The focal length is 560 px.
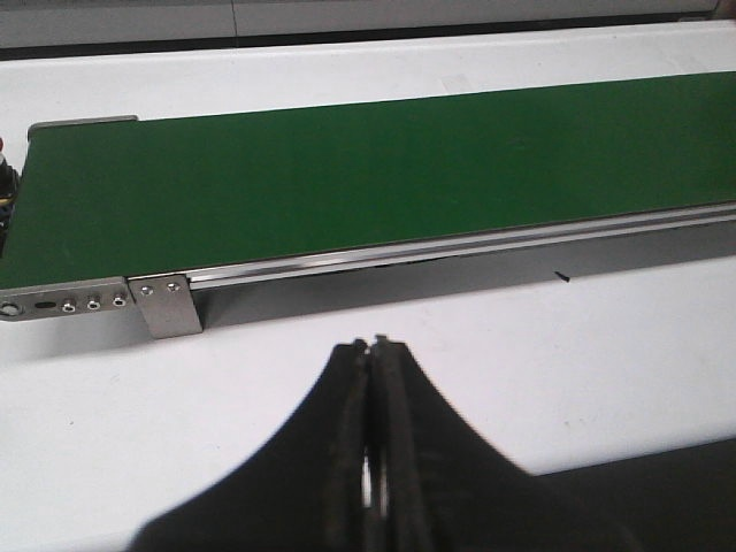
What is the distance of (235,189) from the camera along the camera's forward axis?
39.5 centimetres

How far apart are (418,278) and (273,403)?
146mm

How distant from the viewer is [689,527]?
33.8 centimetres

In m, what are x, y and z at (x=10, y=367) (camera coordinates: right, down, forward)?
(-0.239, 0.078, 0.379)

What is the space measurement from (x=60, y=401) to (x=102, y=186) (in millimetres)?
144

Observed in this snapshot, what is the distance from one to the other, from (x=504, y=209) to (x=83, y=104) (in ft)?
1.367

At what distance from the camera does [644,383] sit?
394 millimetres

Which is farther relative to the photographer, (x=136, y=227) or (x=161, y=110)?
(x=161, y=110)

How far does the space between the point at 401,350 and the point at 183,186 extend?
0.319 meters

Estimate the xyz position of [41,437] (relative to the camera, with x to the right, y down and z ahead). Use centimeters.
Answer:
(-20.2, 11.6, 35.1)

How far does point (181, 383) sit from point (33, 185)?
0.554ft

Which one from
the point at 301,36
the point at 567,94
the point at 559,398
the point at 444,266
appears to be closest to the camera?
the point at 559,398

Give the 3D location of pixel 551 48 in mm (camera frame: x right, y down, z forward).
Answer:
(210, -232, 653)

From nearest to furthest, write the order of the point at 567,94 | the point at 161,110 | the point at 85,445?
the point at 85,445, the point at 567,94, the point at 161,110

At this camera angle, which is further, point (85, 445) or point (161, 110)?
point (161, 110)

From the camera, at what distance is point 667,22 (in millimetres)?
713

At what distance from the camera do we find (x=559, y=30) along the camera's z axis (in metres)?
0.679

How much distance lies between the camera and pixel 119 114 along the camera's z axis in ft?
1.780

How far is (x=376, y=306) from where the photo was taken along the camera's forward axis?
0.423 meters

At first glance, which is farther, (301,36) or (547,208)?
(301,36)

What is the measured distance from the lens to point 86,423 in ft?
1.175

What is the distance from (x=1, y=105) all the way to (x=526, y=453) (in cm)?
55.4

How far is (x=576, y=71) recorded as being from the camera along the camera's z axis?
0.627 meters
